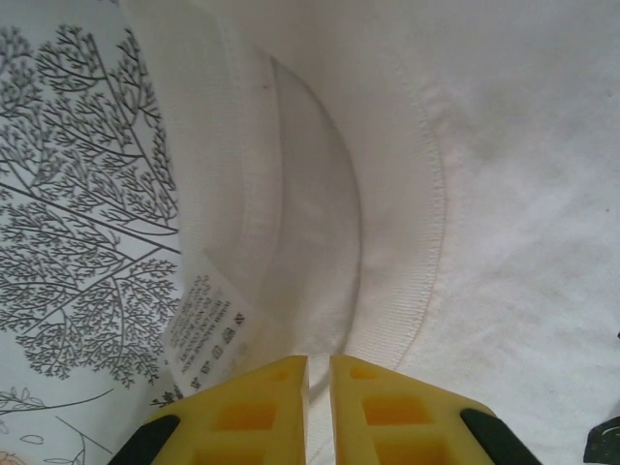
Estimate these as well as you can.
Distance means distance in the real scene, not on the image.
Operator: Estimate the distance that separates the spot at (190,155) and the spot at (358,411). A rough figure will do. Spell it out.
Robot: seven centimetres
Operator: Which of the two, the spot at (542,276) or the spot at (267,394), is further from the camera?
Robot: the spot at (542,276)
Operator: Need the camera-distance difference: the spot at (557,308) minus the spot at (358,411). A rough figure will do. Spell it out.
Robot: six centimetres
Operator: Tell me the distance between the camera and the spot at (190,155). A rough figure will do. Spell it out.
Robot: ten centimetres
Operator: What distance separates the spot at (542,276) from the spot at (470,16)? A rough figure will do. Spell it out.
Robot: eight centimetres
